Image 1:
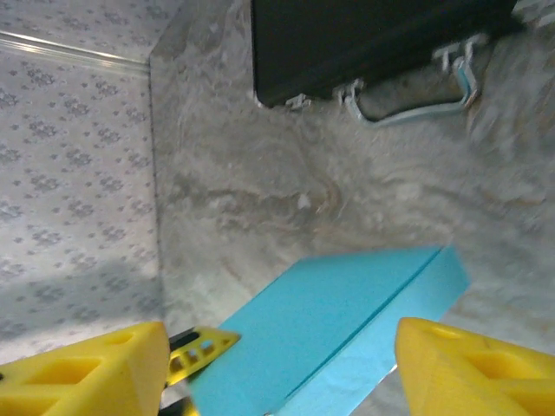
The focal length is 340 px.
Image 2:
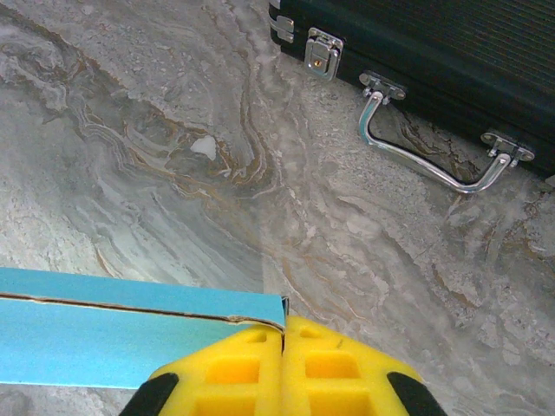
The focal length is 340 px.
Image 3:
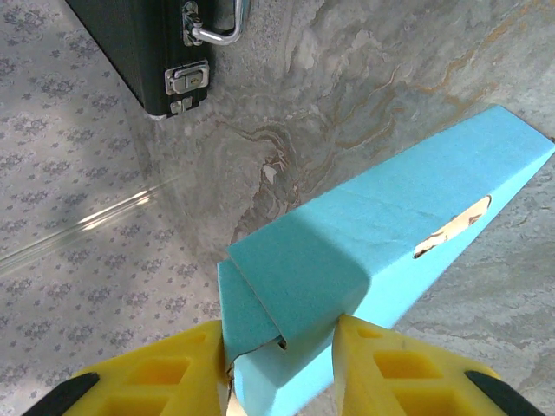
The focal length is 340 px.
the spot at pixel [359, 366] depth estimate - 6.5 centimeters.
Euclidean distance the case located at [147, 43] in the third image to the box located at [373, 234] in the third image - 23.3 centimeters.
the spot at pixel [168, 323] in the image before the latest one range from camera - 9.8 centimeters.
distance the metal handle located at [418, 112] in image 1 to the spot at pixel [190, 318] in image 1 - 58.4 centimeters.
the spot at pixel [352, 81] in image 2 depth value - 26.2 centimeters.
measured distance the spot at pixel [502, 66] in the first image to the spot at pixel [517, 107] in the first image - 3.0 centimeters.
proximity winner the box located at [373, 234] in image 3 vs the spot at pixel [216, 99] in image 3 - The box located at [373, 234] in image 3.
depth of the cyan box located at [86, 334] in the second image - 10.2 centimeters.
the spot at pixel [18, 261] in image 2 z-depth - 24.1 centimeters.
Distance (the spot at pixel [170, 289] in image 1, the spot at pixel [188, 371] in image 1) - 57.0 centimeters.
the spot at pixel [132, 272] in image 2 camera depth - 23.7 centimeters.
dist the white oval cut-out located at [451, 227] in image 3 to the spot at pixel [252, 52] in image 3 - 20.4 centimeters.
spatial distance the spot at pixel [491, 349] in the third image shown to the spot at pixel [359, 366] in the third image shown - 18.8 centimeters.
